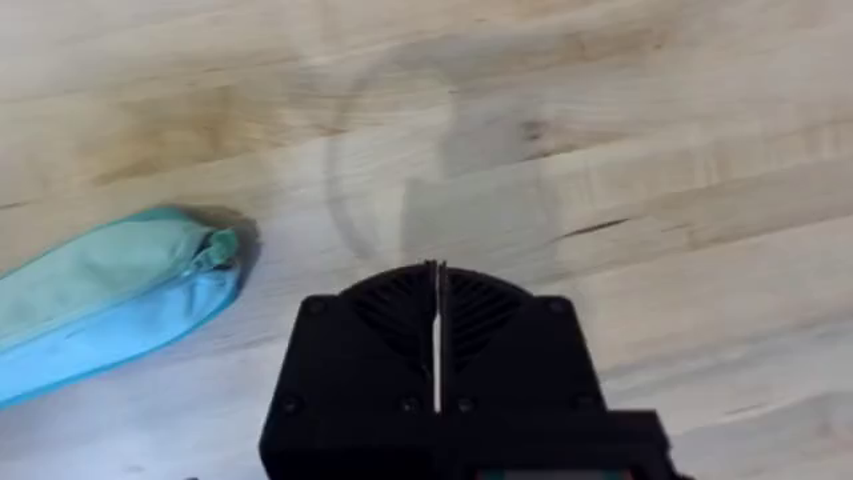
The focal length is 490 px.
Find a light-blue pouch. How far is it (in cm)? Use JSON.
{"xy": [125, 287], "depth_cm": 26.9}
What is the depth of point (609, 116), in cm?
34.3
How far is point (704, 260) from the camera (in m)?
0.370
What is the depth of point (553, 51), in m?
0.332
